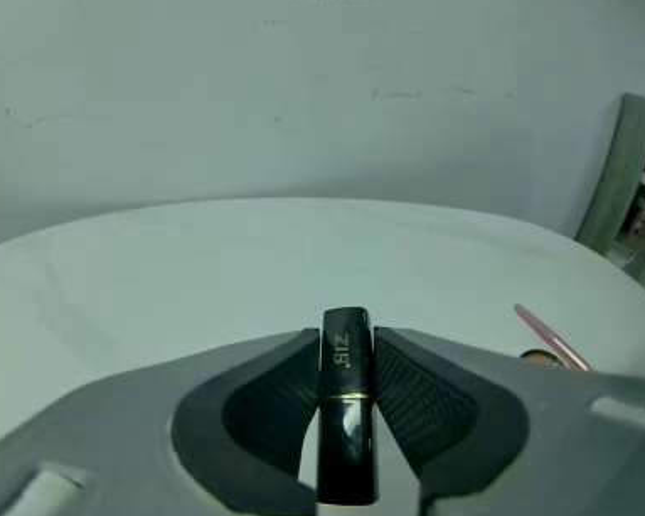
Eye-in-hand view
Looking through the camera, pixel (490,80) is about 13.4 inches away.
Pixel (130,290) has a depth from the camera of 10.3 inches.
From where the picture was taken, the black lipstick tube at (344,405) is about 4.4 inches away.
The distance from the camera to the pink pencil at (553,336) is 7.1 inches.
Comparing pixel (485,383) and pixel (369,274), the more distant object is pixel (369,274).
